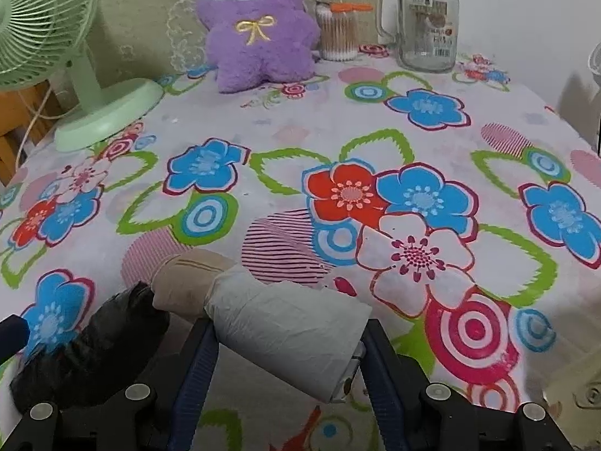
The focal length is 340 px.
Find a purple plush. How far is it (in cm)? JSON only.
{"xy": [249, 2], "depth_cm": 31.3}
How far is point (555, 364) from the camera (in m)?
0.123
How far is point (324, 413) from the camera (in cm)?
13.5
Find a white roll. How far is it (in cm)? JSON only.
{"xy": [297, 332], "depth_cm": 10.5}
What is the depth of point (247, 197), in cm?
23.5
